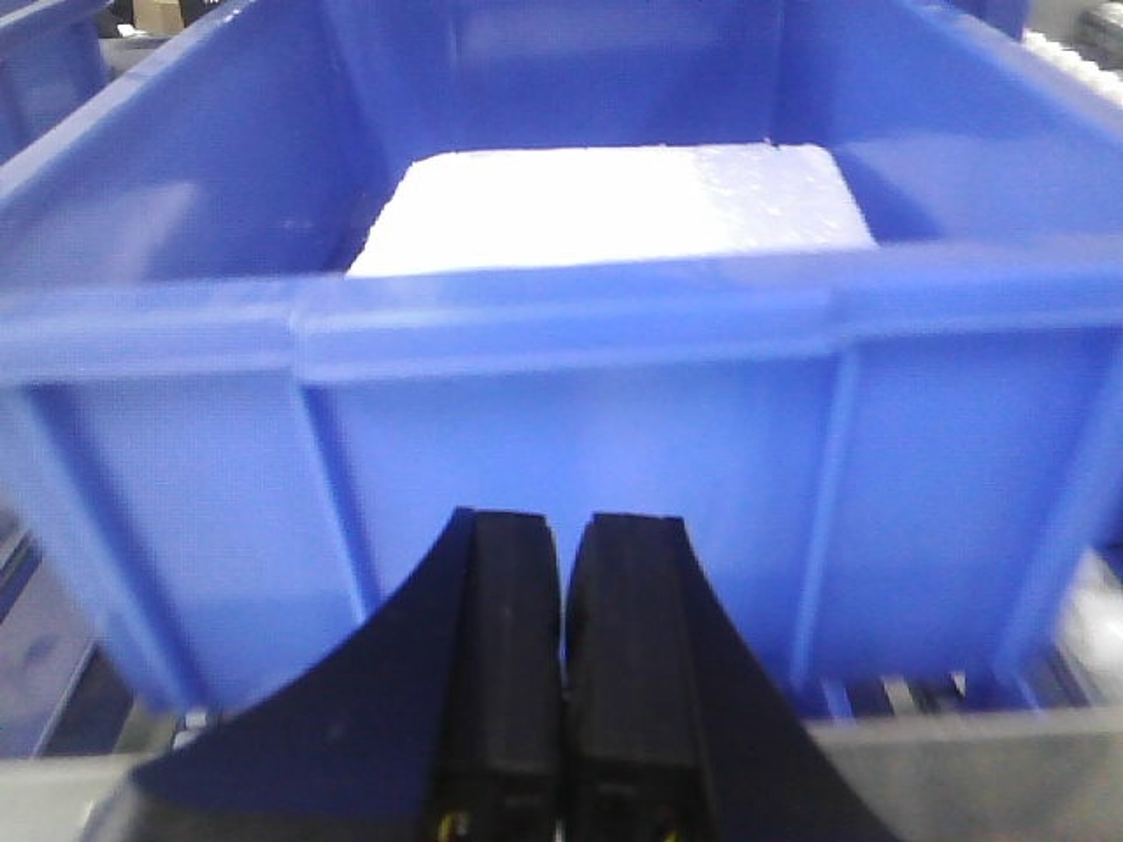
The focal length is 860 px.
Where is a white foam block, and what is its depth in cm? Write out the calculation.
Location: (606, 209)
Edge pixels: (378, 217), (847, 189)
Size in the image = √((847 - 378)² + (217 - 189)²) = 470 px
Actual size ≈ 25.7 cm
Distance from the camera = focal length · actual size / size in the image = 860 · 25.7 / 470 = 47.0 cm
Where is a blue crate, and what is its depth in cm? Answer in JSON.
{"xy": [562, 404], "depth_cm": 23.0}
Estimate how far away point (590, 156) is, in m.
0.529
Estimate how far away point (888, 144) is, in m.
0.426
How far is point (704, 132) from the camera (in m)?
0.648
